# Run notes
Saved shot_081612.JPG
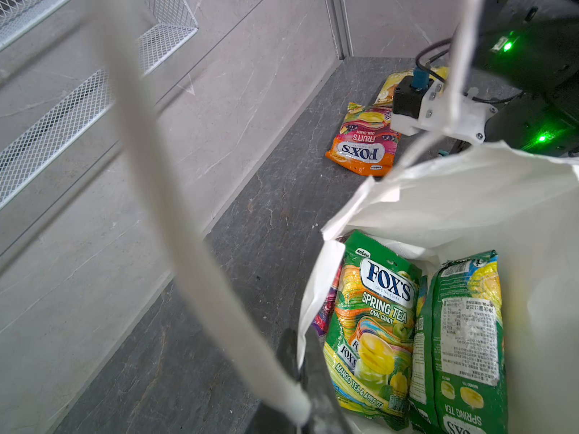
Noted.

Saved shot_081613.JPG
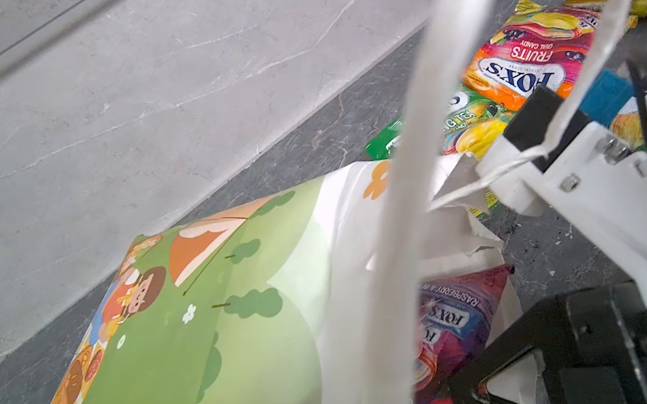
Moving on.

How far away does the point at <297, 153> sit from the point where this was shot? I'd say 19.2 inches.
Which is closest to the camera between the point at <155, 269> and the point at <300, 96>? It looks like the point at <155, 269> is nearer.
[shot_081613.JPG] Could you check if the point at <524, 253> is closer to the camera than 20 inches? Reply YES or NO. YES
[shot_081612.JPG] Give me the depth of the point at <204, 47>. Estimated at 17.1 inches.
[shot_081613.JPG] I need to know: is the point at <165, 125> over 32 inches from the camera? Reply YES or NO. NO
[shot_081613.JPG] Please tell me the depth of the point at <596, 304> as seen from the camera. 3.8 inches from the camera.
